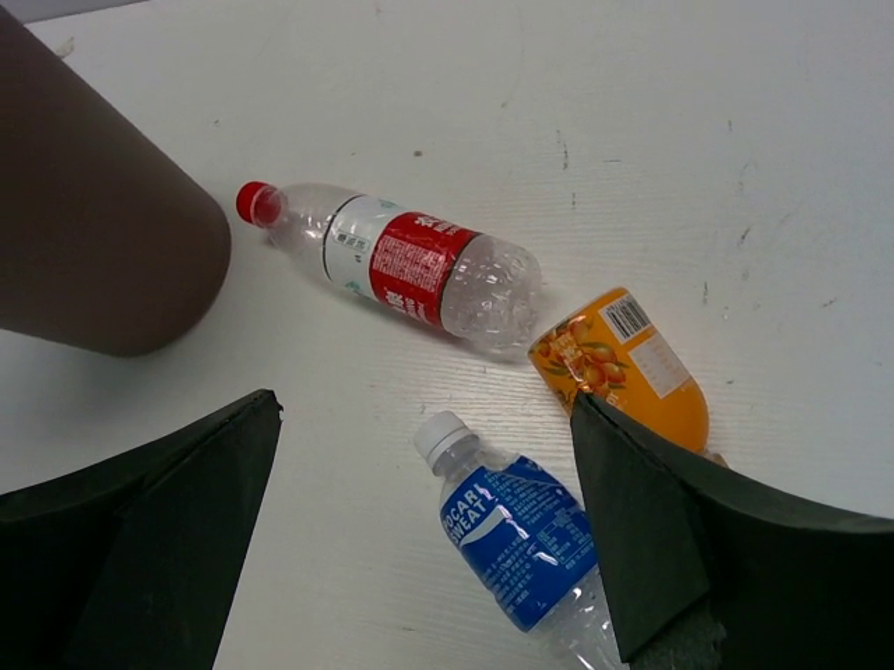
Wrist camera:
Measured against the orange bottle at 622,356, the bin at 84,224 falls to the left in the image.
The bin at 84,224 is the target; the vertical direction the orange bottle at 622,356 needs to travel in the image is up.
